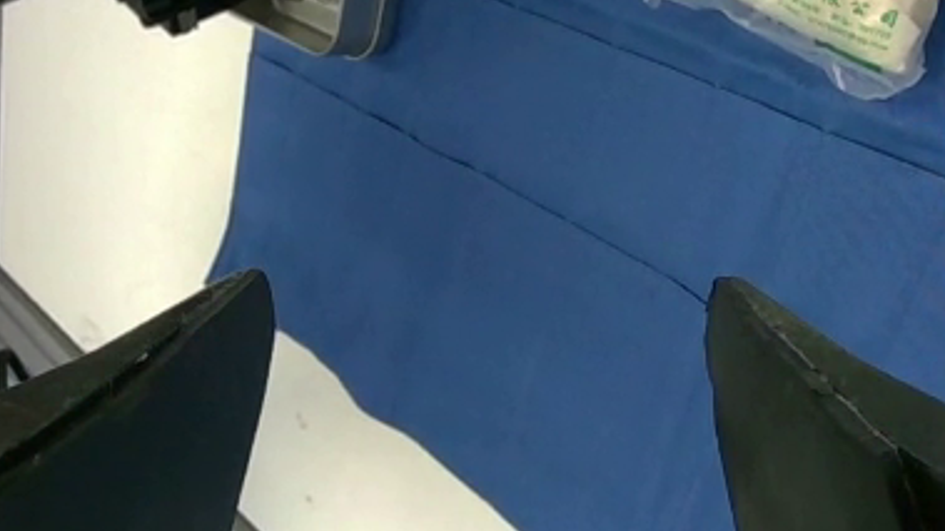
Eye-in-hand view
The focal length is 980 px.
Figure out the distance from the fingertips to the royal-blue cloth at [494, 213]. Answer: My estimate: 9.1 in.
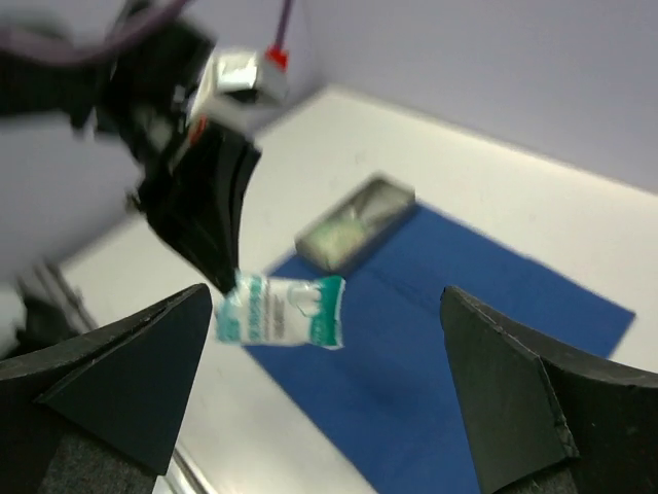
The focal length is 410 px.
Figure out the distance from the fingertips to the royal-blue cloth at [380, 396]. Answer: My estimate: 14.3 in.
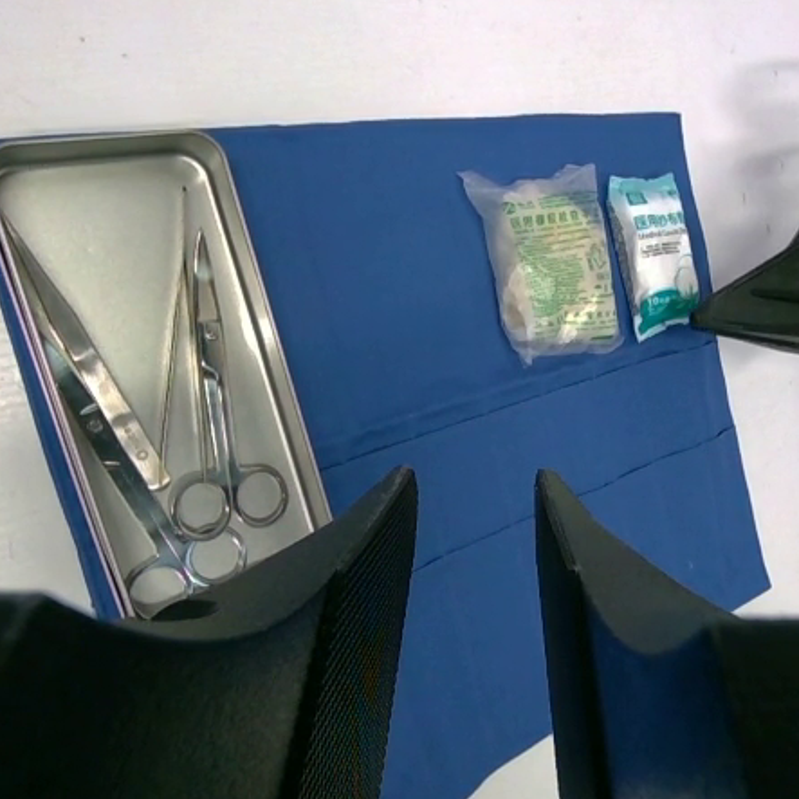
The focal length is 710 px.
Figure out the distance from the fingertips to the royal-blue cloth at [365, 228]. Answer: My estimate: 9.7 in.
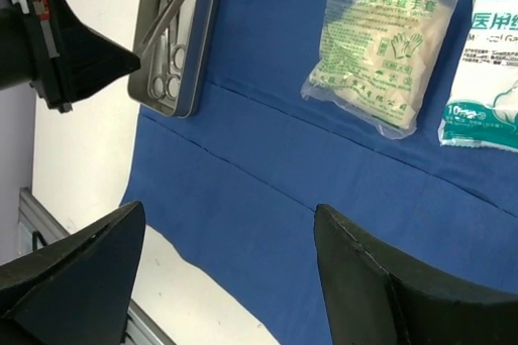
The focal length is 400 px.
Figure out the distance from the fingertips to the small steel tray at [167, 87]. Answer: My estimate: 12.5 in.
